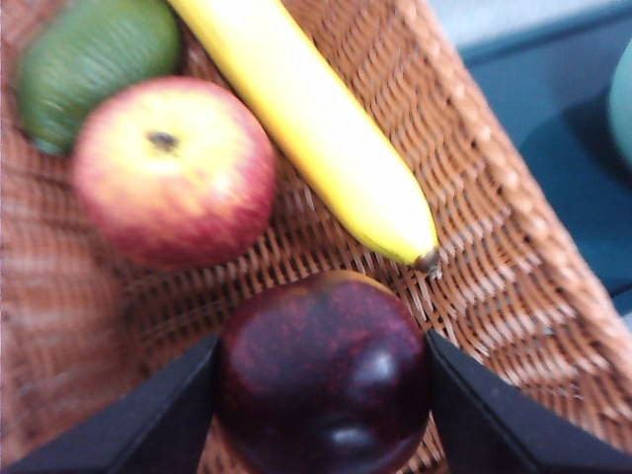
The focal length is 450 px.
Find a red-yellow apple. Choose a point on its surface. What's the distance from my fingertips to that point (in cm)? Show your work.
Where the fingertips would meet: at (326, 345), depth: about 12.3 cm
Red-yellow apple: at (173, 168), depth: about 14.4 cm
Forward = object depth - fingertip depth = 14.4 - 12.3 = 2.1 cm
Right of the fingertips: about -4.9 cm
Down from the fingertips: about -5.2 cm
Straight-line distance = sqrt(forward^2 + right^2 + down^2) = sqrt(2.1^2 + (-4.9)^2 + (-5.2)^2) = 7.4 cm
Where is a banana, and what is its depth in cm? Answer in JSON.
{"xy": [316, 138], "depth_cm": 18.2}
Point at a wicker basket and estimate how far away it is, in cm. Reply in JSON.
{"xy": [494, 248], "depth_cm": 17.3}
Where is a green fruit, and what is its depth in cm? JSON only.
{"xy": [94, 54], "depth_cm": 17.5}
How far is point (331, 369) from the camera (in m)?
0.10
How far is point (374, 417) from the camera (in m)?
0.10
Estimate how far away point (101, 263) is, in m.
0.19
